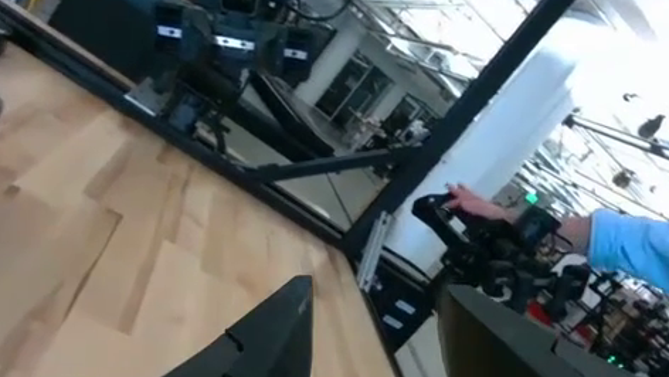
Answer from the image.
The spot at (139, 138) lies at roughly 513 mm from the camera.
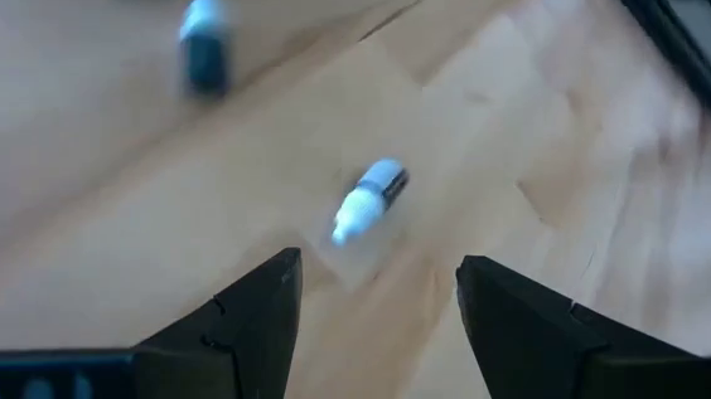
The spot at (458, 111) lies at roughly 280 mm from the camera.
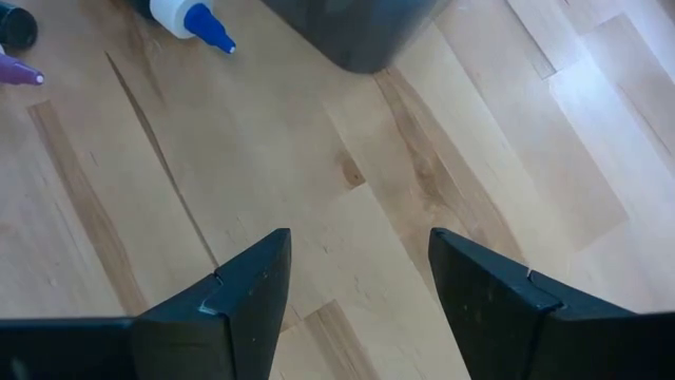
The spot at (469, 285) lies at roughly 86 mm from the camera.
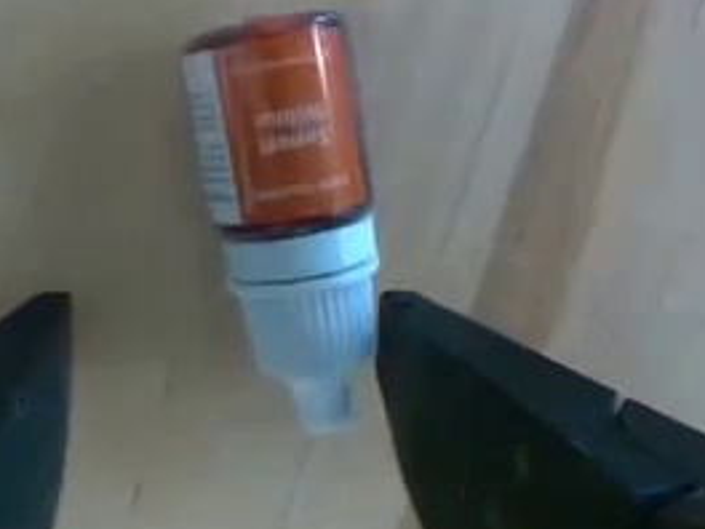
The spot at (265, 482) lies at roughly 114 mm from the camera.
